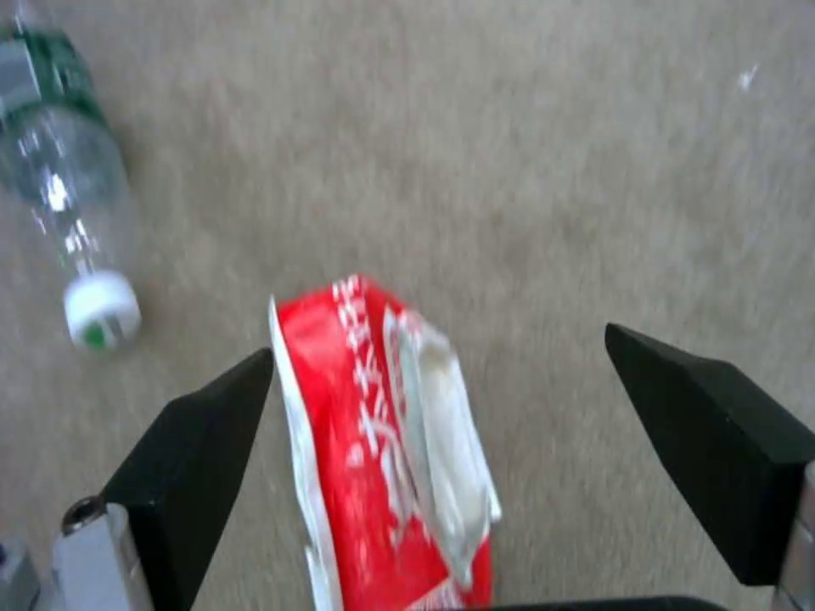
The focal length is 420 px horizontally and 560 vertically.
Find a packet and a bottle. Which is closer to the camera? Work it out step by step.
Packet: at (386, 442), depth: about 20.5 cm
Bottle: at (60, 187), depth: about 23.5 cm
Compare the depths: 20.5 < 23.5
Answer: packet
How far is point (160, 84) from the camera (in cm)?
31.2
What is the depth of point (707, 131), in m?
0.33
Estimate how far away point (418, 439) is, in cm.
17.7
